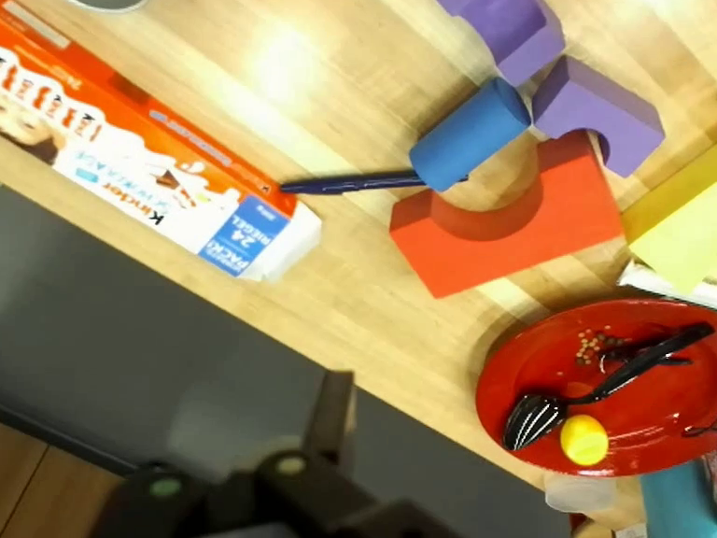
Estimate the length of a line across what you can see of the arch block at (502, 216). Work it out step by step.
Real size ≈ 15.0 cm
Edges: (403, 252), (605, 180)
Size in the image = √((605 - 403)² + (252 - 180)²) = 214 px
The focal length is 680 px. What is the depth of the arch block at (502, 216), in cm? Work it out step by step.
Depth = focal length · real size / size in the image = 680 · 15.0 / 214 = 47.7 cm
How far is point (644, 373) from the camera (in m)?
0.628
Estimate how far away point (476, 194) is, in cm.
50.9
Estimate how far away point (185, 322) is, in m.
1.950
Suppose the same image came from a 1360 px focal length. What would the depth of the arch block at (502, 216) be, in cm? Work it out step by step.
Depth = focal length · real size / size in the image = 1360 · 15.0 / 214 = 95.3 cm
